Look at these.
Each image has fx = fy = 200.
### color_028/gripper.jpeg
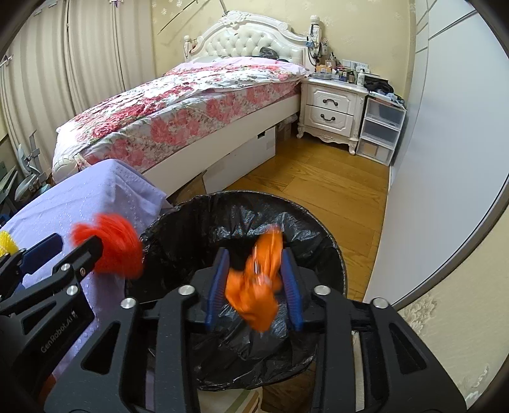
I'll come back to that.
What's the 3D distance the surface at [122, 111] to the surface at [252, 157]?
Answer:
They're about 0.846 metres apart.
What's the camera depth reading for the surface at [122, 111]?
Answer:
It's roughly 0.558 metres from the lens.
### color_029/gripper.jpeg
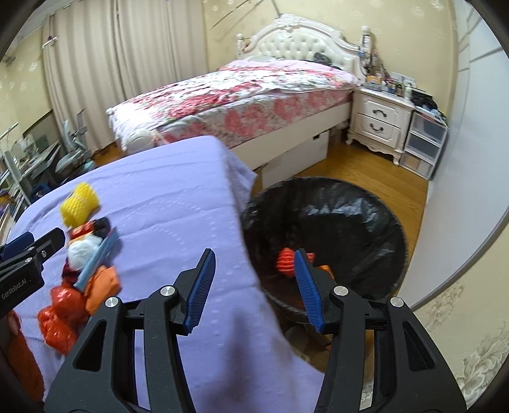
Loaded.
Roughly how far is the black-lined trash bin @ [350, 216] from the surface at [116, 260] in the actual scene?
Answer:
Around 0.370 metres, point to point.
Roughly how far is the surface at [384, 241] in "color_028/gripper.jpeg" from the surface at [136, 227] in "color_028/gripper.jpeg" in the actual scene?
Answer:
They're about 0.934 metres apart.
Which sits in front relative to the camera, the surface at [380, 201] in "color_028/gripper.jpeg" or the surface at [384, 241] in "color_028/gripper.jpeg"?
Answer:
It looks like the surface at [384, 241] in "color_028/gripper.jpeg" is nearer.
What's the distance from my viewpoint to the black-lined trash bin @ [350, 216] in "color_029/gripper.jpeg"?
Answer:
The black-lined trash bin @ [350, 216] in "color_029/gripper.jpeg" sits about 0.334 metres away.
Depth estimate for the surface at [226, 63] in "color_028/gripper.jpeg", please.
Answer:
Roughly 1.465 metres from the viewpoint.
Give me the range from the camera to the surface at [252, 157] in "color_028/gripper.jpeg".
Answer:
The surface at [252, 157] in "color_028/gripper.jpeg" sits about 1.250 metres away.
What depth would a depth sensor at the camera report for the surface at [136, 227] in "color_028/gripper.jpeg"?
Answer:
Somewhere near 0.264 metres.
